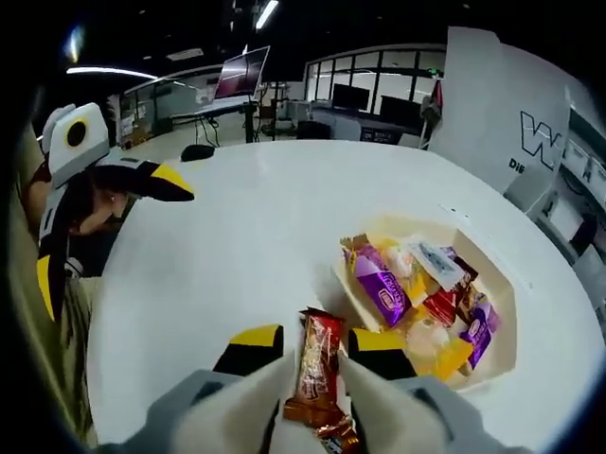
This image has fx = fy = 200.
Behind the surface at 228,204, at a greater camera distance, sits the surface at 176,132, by 3.2 m.
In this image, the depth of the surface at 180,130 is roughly 3.5 m.
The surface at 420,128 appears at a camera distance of 2.0 m.
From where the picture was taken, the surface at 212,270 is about 0.2 m away.
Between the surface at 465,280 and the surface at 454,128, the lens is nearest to the surface at 465,280.
